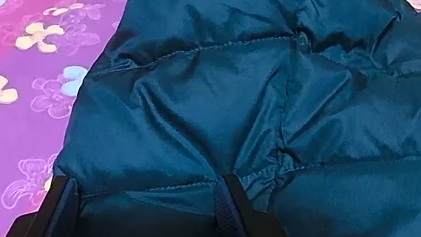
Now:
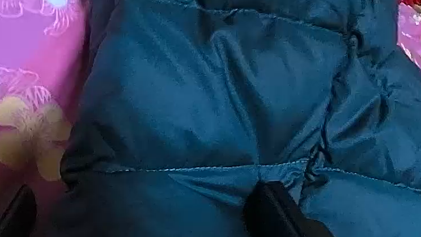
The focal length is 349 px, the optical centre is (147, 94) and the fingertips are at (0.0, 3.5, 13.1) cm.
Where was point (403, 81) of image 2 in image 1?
[408, 52]
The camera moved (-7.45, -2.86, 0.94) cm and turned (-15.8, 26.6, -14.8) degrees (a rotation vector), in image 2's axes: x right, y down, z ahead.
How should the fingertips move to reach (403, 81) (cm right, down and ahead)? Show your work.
Same point in image 1: (408, 52)
Lens distortion: too large to triangulate
Depth by eye ~ 13.6 cm
Right of the camera ~ 12.4 cm
Down from the camera ~ -0.6 cm
Offset = (right, down, depth) - fingertips = (12.4, -0.6, 13.6) - (0.0, 3.5, 13.1) = (12.4, -4.1, 0.5) cm
Between the fingers? no
